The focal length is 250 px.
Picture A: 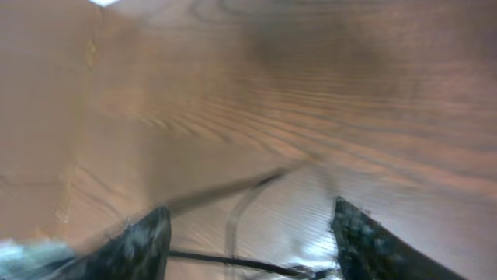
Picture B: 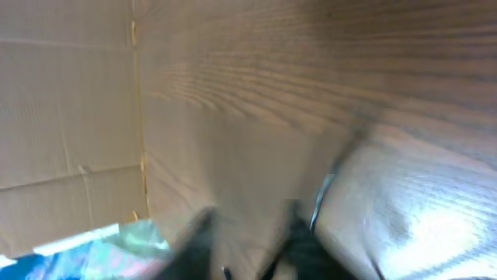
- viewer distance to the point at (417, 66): 186 millimeters.
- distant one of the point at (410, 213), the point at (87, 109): The point at (87, 109).
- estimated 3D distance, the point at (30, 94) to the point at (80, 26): 233 millimeters.
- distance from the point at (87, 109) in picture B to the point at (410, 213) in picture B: 843 millimeters.
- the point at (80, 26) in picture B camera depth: 710 millimeters.
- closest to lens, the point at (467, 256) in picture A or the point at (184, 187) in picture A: The point at (467, 256) in picture A.
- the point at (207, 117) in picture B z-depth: 459 millimeters.
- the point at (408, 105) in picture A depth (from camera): 266 millimeters.
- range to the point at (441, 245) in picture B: 187 millimeters.
